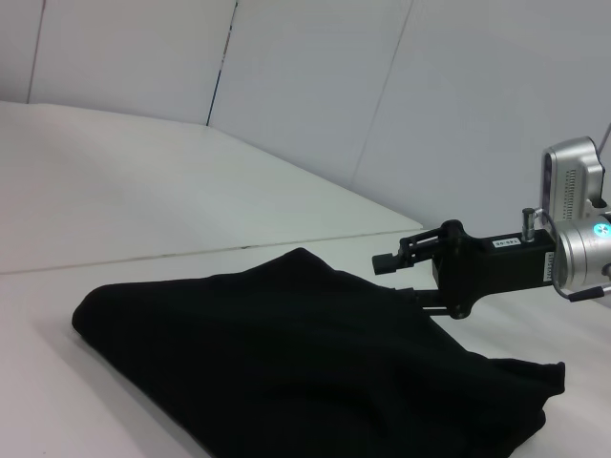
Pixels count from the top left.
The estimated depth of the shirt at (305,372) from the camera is 36.7 centimeters.
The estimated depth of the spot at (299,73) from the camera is 108.5 centimeters.
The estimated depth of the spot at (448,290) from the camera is 48.9 centimeters.
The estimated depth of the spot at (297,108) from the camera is 109.8 centimeters.
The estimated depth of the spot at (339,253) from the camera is 69.9 centimeters.
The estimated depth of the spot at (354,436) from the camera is 35.0 centimeters.
